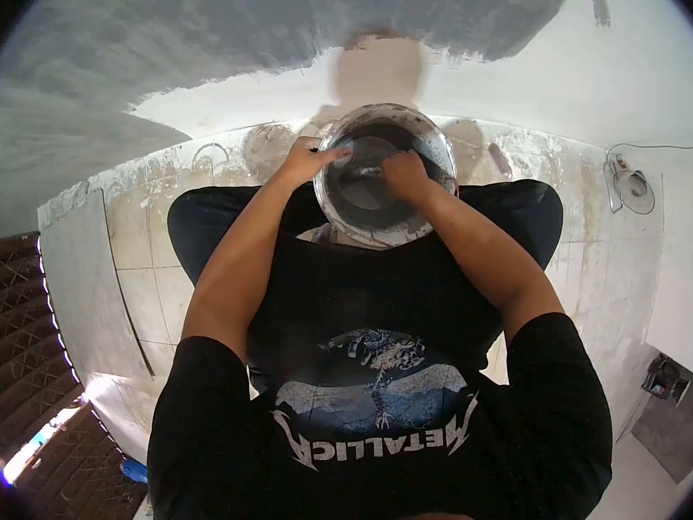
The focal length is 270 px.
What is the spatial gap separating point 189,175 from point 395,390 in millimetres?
1100

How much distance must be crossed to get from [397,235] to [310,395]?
14.55 inches

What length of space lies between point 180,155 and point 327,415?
114.8 centimetres

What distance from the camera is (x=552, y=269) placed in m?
0.98

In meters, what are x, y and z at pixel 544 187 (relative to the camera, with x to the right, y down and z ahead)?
(0.361, -0.133, 0.376)

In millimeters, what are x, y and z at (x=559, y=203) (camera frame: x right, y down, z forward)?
(410, -108, 384)

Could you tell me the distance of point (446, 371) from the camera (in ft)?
0.85

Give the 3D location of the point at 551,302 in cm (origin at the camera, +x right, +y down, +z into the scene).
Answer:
(28.2, 6.0, 28.4)

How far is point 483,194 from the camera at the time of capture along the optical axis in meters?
0.45

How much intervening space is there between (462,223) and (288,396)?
332 mm

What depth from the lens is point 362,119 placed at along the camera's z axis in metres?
0.48

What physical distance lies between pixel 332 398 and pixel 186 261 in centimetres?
36.6

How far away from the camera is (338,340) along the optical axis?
0.36m

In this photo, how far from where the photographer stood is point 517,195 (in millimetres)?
391

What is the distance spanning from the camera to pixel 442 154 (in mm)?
496

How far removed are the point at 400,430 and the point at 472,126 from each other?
1061 millimetres

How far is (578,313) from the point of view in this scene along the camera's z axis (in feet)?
3.29

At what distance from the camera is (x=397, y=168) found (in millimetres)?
469
